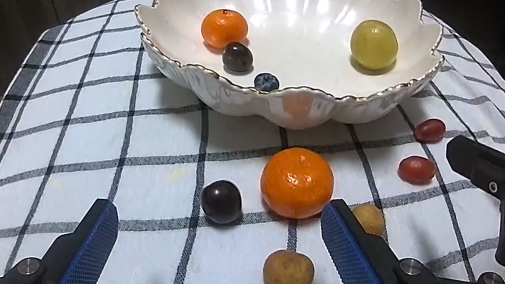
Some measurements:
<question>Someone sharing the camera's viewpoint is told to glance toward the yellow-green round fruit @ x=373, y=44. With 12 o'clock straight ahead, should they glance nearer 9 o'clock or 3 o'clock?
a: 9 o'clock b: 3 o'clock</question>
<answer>b</answer>
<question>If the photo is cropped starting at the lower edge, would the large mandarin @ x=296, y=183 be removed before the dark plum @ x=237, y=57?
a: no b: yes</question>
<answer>b</answer>
